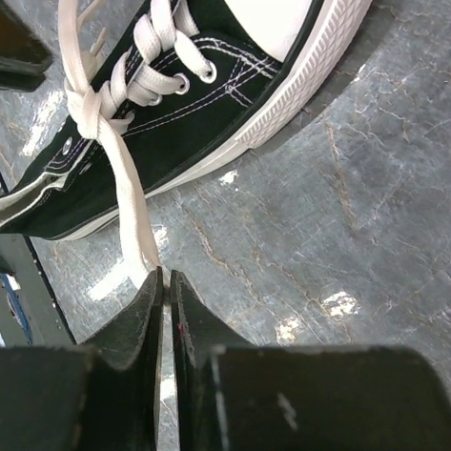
Tell me which way, left or right, the TCP should go for the shoe.
Answer:
right
Along the gripper's forward direction, how far do the fingertips have left to the shoe? In metres, please.
Answer:
~0.072 m
